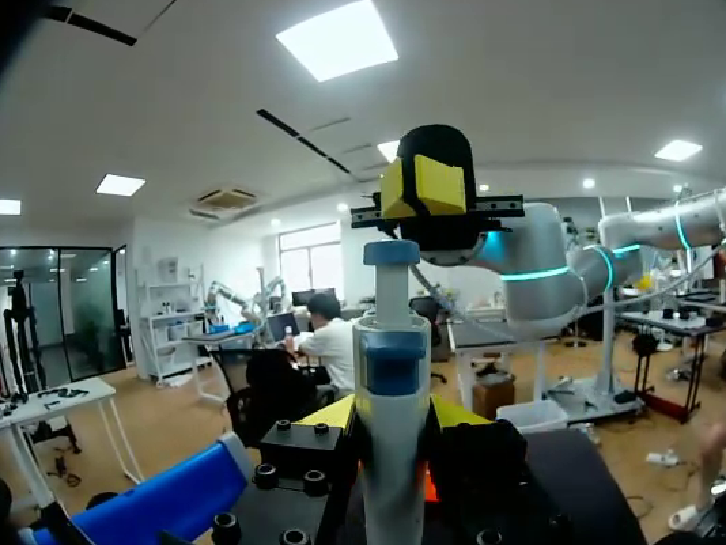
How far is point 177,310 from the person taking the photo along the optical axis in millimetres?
4066

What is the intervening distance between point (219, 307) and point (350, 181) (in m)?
2.407

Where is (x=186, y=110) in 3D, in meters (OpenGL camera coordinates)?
(-1.442, 1.310, -1.734)

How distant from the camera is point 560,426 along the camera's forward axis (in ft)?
4.061

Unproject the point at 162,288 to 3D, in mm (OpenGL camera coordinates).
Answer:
(-3287, -207, -3883)

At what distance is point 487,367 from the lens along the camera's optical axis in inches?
96.43

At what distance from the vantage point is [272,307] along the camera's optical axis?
3.559 metres

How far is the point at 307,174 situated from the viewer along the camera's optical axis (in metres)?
3.549

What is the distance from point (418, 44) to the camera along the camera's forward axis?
1.408m

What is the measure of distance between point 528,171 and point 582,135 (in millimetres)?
1099

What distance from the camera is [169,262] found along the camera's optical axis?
3.936m

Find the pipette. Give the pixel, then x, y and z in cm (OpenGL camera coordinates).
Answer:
(393, 426), at (1.0, -5.3, -9.0)

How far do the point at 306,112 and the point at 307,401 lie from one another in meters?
2.181

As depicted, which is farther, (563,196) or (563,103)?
(563,196)

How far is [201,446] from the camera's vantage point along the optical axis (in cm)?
176.6

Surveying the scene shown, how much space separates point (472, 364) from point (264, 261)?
16.214 ft

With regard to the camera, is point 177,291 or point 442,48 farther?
point 177,291

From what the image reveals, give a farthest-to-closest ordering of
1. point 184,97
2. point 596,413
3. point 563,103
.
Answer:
point 563,103 → point 184,97 → point 596,413
